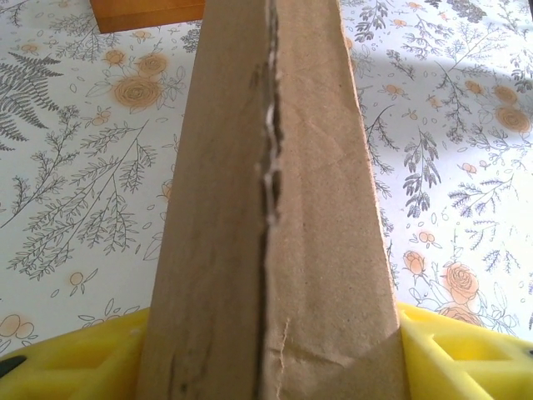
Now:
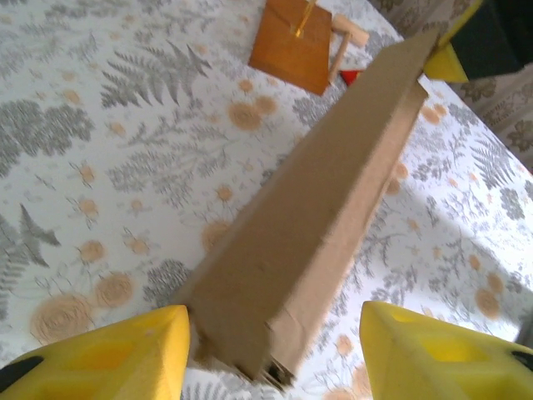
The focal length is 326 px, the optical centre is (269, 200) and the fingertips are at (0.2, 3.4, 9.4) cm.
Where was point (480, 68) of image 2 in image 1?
out of view
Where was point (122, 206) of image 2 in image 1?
[58, 292]
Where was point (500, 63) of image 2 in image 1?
out of view
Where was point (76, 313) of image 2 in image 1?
out of view
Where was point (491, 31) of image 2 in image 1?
out of view
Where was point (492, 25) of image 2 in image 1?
out of view
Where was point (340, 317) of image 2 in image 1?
[389, 235]
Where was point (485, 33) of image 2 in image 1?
out of view
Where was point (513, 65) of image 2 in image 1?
out of view
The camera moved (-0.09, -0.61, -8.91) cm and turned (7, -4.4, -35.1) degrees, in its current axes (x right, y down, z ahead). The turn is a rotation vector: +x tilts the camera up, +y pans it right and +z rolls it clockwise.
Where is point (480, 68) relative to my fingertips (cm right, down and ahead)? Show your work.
Match in image 1: out of view, so can't triangulate
Depth ≈ 24.6 cm
Right of the camera ≈ 16.2 cm
Down from the camera ≈ -10.1 cm
Offset = (right, down, depth) − fingertips = (16.2, -10.1, 24.6) − (0.2, 3.4, 9.4) = (16.0, -13.5, 15.2) cm
If I closed now, would that point be between the fingertips? no
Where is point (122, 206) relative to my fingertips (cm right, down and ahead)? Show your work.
Match in image 1: (58, 292)
Lens distortion: small
With the camera's turn undone = (58, 292) rotated by (-7, 4.4, 35.1) degrees = (62, 199)
Parallax in x = 62 − 122 = -60 px
Pixels from centre = 62 − 269 = -207 px
Depth = (focal length × move right − pixels from centre × move ahead) ÷ parallax = (326 × (-0.09) − (-207) × (-8.91)) ÷ (-60) = (-29.34 − 1844.37) ÷ (-60) = -1873.71 ÷ (-60) = 31.2 cm
Right of the camera = (x − centre x) × depth ÷ focal length = (122 − 269) × 31.2 ÷ 326 = -14.1 cm
Down from the camera = (y − centre y) × depth ÷ focal length = (206 − 200) × 31.2 ÷ 326 = 0.6 cm
Offset = (right, down, depth) − fingertips = (-14.1, 0.6, 31.2) − (0.2, 3.4, 9.4) = (-14.3, -2.8, 21.8) cm
If I closed now, would that point be between the fingertips? no
